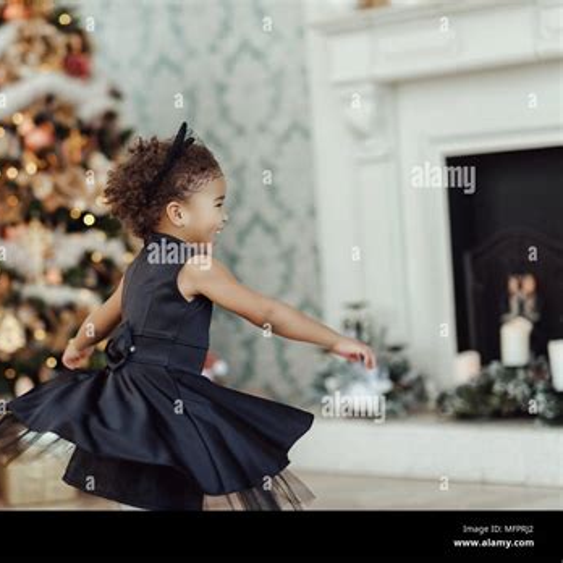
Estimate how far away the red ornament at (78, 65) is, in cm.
496.9
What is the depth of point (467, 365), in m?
4.723
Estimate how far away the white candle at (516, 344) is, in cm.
461.3
